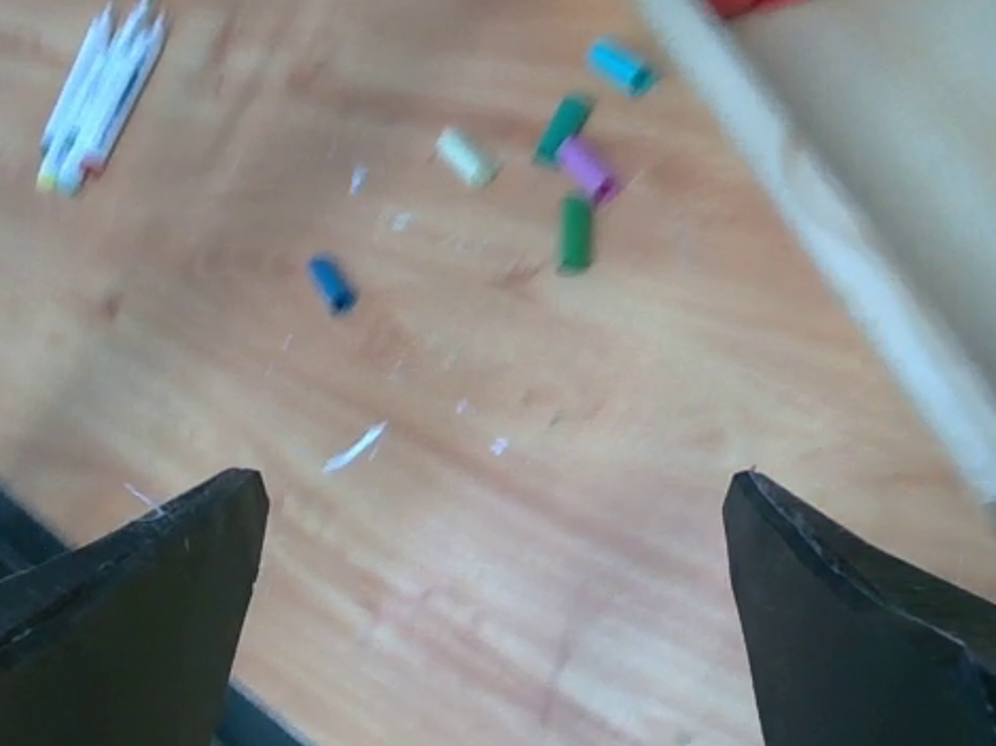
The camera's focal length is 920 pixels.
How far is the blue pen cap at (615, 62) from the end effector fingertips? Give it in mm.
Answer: about 272 millimeters
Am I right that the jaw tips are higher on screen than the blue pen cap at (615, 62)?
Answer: no
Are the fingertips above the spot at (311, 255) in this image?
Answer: no
